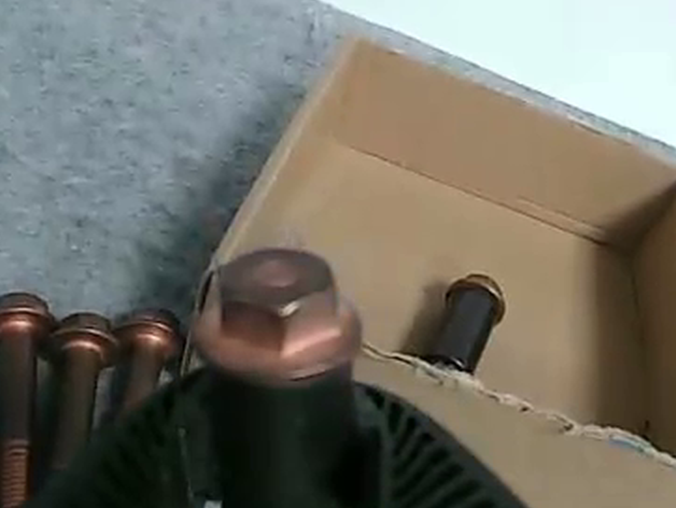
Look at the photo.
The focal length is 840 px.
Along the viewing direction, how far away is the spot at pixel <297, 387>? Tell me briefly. Maybe 104 millimeters.
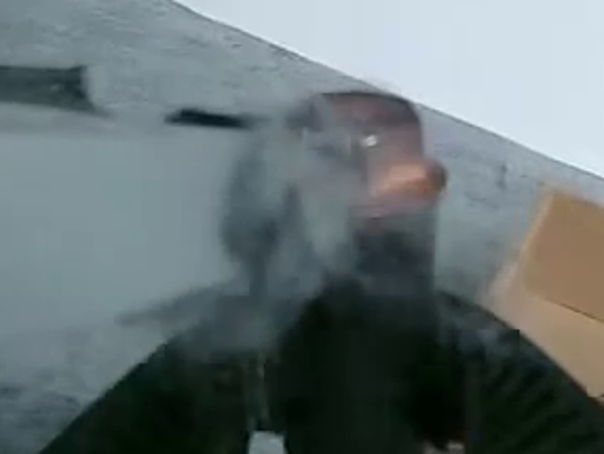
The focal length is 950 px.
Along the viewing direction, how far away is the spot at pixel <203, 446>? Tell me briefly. Maybe 97 millimeters.
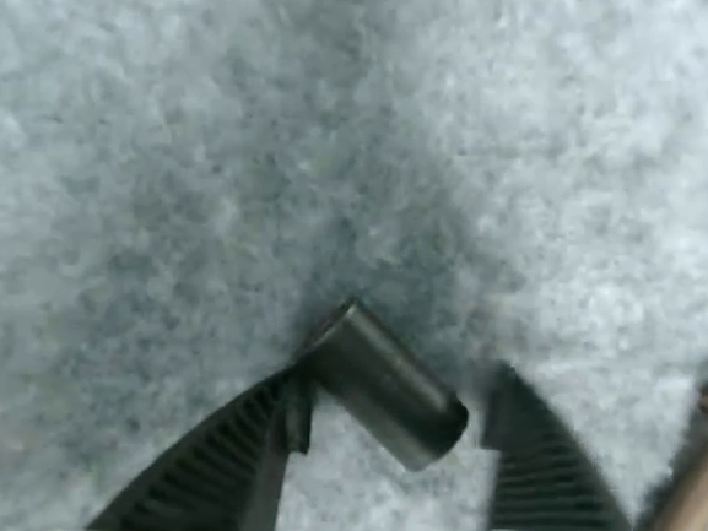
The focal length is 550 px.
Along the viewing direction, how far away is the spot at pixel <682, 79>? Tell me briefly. Maybe 138 millimeters.
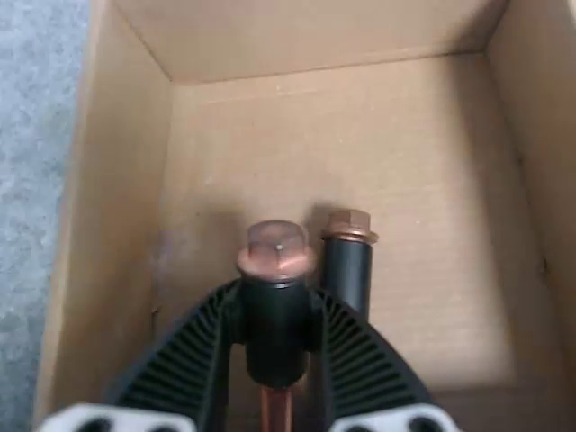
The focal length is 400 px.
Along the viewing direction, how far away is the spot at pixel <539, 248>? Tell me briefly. Maybe 152 millimeters.
